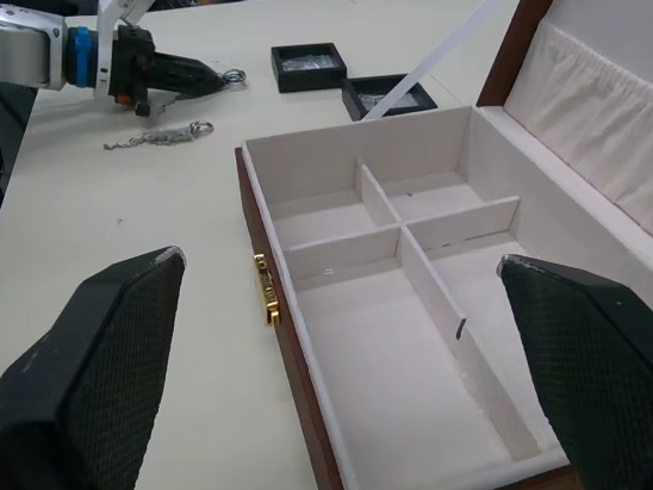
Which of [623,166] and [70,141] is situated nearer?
[623,166]

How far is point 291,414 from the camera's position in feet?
0.727

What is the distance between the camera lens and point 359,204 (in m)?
0.321

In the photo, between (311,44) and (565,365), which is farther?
(311,44)

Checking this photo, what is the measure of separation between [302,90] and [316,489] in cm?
36.2

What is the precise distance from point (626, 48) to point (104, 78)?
1.236 feet

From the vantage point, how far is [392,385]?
227 mm

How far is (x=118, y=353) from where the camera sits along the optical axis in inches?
2.61

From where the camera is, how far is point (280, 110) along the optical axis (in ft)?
1.406

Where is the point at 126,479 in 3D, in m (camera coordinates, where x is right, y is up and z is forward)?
(-0.031, -0.036, 0.071)

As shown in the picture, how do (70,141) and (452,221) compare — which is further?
(70,141)

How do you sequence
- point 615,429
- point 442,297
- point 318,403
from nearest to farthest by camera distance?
point 615,429 → point 318,403 → point 442,297

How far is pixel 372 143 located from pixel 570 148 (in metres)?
0.119

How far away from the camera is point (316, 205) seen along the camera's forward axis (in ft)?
1.042

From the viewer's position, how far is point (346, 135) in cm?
30.2

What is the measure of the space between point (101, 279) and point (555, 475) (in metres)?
0.155

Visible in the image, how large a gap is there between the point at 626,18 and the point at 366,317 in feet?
0.684

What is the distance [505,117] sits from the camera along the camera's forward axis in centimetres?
31.6

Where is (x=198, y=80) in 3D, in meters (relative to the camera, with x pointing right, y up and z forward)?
(-0.121, 0.155, 0.428)

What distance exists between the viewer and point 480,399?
0.720ft

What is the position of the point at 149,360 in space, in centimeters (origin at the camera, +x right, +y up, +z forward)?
(-3.0, -2.0, 7.9)

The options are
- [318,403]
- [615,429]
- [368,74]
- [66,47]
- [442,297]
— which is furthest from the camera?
[368,74]

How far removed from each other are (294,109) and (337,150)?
0.143m
